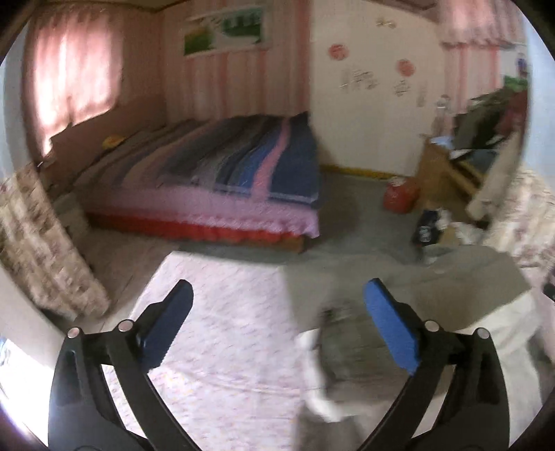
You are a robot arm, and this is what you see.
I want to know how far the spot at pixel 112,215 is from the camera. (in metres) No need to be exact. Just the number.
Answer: 1.4
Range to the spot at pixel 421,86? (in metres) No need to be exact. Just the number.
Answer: 1.6
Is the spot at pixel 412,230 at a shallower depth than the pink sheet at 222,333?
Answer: No
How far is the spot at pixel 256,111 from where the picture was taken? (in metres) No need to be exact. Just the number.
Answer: 2.7
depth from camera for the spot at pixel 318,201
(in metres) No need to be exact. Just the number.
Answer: 1.1
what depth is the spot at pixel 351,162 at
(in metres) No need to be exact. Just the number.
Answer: 2.3
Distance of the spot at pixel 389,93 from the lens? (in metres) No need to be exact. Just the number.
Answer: 1.8
